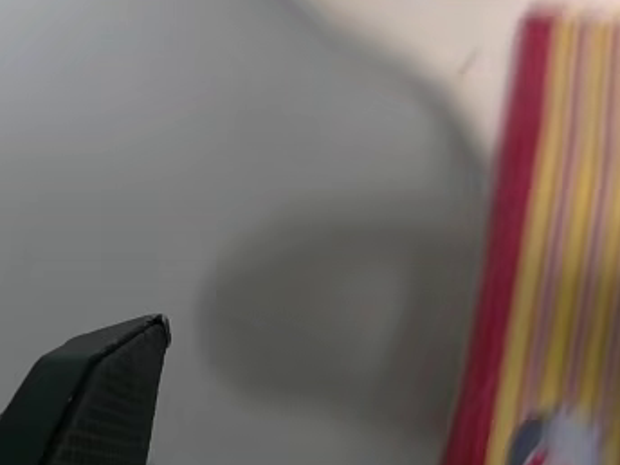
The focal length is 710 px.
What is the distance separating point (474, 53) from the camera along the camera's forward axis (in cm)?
11.7

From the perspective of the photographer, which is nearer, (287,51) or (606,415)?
(606,415)

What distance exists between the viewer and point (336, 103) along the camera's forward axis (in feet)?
0.409

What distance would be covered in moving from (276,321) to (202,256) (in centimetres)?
1.7

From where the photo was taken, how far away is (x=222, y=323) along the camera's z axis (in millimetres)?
121

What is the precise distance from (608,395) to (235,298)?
0.061m

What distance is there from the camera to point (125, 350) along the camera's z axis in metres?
0.086

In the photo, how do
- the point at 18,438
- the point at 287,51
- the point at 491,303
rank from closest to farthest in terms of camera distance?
1. the point at 18,438
2. the point at 491,303
3. the point at 287,51

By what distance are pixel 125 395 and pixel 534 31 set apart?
73 millimetres

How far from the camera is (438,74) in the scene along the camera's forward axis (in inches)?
4.77

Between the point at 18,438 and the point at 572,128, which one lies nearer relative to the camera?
the point at 18,438

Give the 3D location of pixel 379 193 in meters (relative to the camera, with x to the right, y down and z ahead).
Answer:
(0.012, -0.006, 0.122)

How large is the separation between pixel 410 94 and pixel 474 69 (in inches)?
0.47

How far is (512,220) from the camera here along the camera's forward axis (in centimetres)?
9.4

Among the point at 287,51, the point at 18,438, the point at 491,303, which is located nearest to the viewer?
the point at 18,438

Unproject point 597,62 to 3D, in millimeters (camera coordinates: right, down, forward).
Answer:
(39, -23, 98)

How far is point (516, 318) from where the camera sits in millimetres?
90

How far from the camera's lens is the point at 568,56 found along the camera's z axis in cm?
9.9

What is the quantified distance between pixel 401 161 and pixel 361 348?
32 millimetres

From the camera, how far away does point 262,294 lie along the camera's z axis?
0.121m

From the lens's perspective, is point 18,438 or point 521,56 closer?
point 18,438

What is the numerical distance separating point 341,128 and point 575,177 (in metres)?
0.044

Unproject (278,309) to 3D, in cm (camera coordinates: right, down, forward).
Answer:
(-0.5, 1.3, 12.1)
